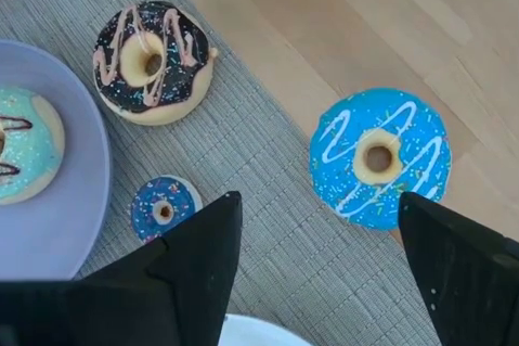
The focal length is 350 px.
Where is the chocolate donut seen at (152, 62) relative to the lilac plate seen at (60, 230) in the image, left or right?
Right.
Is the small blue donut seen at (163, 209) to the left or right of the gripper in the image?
Left.
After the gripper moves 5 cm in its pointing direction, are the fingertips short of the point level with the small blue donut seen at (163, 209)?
Yep.
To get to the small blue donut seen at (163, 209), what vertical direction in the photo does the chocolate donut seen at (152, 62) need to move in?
Down.
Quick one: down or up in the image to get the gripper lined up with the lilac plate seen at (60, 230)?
Down.
